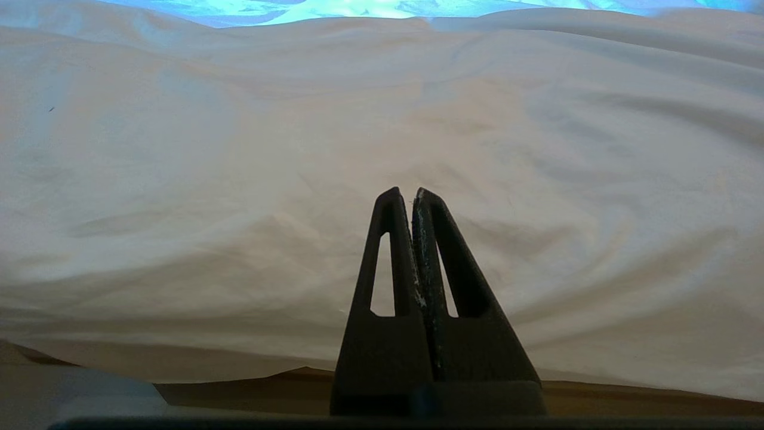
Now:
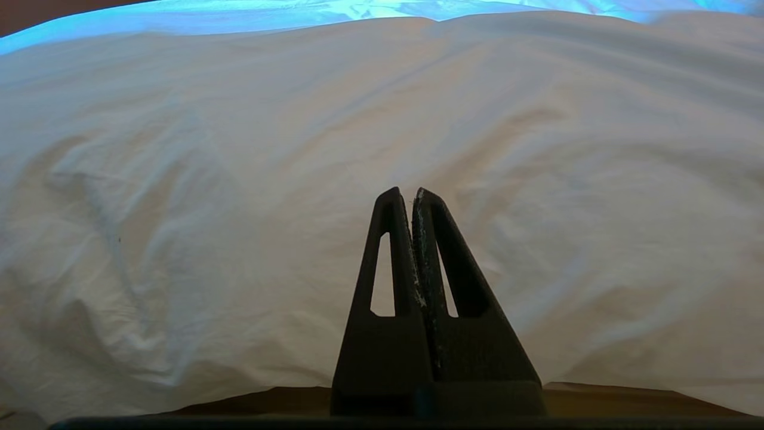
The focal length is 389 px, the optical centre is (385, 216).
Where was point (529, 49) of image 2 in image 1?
[528, 45]
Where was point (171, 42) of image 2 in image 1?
[169, 38]
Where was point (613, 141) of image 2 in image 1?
[610, 137]
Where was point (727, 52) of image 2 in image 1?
[726, 47]
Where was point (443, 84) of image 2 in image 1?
[440, 80]
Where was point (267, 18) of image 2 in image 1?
[265, 15]
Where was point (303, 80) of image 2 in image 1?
[300, 76]
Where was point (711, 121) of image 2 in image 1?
[710, 117]
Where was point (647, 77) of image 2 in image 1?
[646, 73]
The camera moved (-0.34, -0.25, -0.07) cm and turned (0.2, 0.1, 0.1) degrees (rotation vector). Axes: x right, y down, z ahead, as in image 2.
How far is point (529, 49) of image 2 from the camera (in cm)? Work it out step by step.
In image 1: (528, 45)
Lens distortion: small
Without the rotation = (528, 45) rotated by (-0.2, -0.1, -0.1) degrees = (527, 46)
Disparity in y = 46 − 49 = -3 px, too small to triangulate
Estimated depth ≈ 40.6 cm
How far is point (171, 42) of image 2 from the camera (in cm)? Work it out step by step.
In image 1: (169, 38)
Lens distortion: small
Without the rotation = (169, 38) rotated by (-0.2, -0.1, -0.1) degrees = (168, 40)
Disparity in x = 168 − 171 = -3 px, too small to triangulate
Estimated depth ≈ 46.0 cm
